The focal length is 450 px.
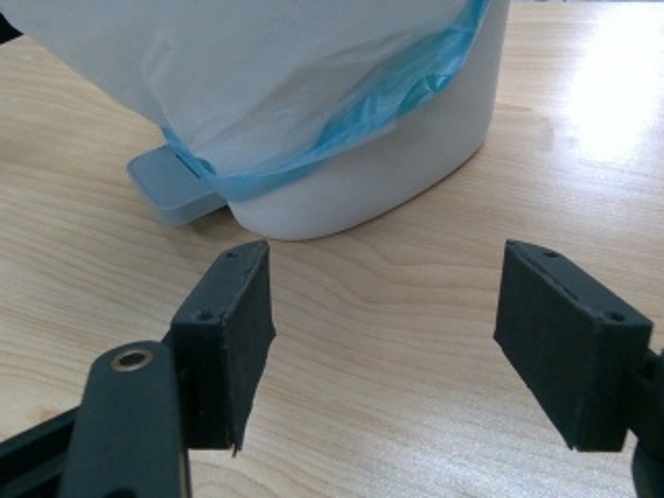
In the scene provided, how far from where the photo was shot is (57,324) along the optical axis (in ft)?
0.711

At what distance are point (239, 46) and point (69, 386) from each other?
153 millimetres

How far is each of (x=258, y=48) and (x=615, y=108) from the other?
0.798 ft

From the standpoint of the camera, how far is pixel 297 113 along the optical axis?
0.169 m

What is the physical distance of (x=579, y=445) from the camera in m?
0.074

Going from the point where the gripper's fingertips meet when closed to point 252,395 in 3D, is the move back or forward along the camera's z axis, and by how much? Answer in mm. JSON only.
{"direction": "back", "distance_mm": 28}

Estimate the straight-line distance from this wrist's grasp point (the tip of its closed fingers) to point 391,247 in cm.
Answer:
10.9

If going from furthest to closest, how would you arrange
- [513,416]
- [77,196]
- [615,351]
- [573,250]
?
[77,196]
[573,250]
[513,416]
[615,351]

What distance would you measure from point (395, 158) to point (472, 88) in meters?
0.055

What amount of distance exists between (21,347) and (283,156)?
0.492ft

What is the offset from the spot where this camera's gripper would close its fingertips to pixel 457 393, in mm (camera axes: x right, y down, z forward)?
(33, 46, 51)

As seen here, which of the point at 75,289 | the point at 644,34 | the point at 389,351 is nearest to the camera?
the point at 389,351

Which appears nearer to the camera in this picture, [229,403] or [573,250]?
[229,403]

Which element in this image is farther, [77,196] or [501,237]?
[77,196]

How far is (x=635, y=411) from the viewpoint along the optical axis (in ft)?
0.222

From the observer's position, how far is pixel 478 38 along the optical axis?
0.203 m

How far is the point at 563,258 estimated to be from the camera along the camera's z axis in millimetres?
90

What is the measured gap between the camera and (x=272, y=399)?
172 mm

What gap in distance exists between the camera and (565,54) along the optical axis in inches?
13.29

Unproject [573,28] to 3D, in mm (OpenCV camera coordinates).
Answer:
(204, -186, 371)

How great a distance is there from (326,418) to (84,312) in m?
0.134

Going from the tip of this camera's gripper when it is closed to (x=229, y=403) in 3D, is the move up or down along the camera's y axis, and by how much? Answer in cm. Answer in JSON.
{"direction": "down", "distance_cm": 1.8}

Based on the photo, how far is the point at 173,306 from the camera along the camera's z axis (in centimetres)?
21.4

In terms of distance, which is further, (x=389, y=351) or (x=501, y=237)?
(x=501, y=237)

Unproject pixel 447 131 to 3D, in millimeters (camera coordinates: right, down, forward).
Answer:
(58, -59, 224)

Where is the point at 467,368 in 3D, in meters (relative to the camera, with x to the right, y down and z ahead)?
(0.051, 0.045, 0.169)

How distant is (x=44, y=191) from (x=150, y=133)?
3.25 inches
